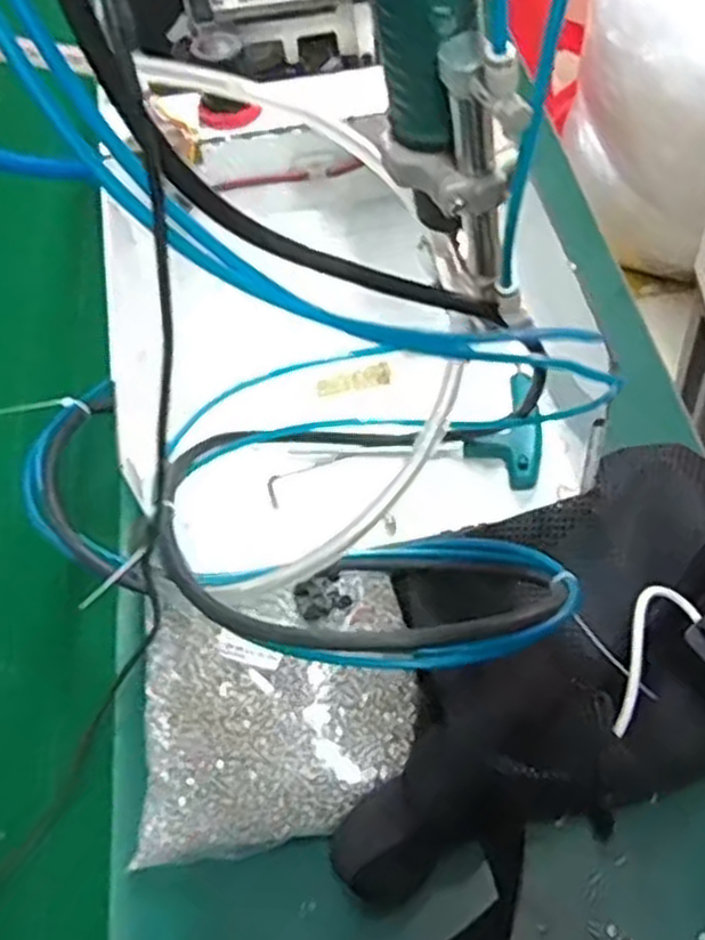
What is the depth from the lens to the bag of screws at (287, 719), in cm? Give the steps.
Edge pixels: (168, 584), (168, 865)
Real size parallel to the image plane ≈ 13.2 cm
Size in the image = 865 - 584 = 281 px
Focal length ≈ 890 px
Depth = focal length · real size / size in the image = 890 · 13.2 / 281 = 41.8 cm
